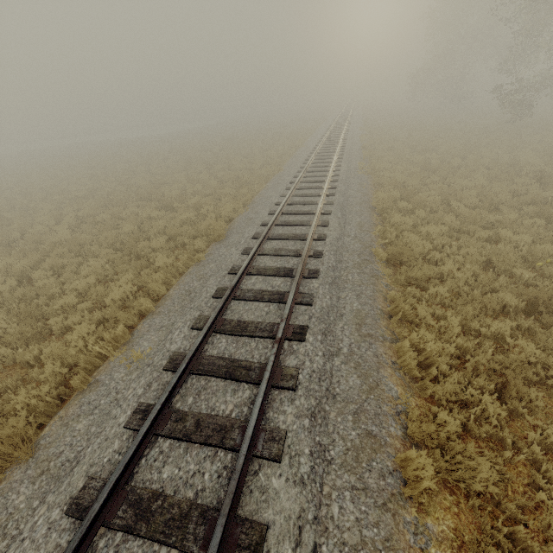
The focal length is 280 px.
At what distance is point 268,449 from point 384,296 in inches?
177

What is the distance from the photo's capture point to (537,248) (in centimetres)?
754

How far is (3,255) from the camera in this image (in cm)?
1127

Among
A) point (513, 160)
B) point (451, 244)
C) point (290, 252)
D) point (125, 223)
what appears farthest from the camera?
point (513, 160)

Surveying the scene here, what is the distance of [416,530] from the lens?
10.7 feet

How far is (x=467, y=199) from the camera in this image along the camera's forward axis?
11.4 metres

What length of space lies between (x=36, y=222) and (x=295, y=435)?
17273 mm

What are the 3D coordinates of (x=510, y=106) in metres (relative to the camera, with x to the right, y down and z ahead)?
(18.89, -13.72, 22.34)

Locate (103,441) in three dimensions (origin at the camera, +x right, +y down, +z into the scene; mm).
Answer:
(-2614, 2484, 4172)

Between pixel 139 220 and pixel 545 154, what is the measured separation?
21.8 metres

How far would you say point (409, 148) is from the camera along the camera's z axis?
20016mm

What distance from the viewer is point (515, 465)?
401 centimetres

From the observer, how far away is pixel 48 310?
7672 millimetres

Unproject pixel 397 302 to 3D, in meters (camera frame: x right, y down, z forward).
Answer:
(2.76, 0.60, 6.29)

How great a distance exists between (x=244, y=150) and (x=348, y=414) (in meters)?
25.4

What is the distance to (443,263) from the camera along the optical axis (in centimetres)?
806

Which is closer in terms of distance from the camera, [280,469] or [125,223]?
[280,469]

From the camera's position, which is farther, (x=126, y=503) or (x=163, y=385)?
(x=163, y=385)

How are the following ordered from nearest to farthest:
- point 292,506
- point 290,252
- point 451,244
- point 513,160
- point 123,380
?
point 292,506, point 123,380, point 290,252, point 451,244, point 513,160

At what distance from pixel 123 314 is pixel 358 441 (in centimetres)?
602

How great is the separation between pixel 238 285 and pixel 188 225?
6.47 metres

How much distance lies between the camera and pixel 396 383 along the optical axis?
15.9 ft

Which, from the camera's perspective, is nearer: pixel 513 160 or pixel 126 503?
pixel 126 503
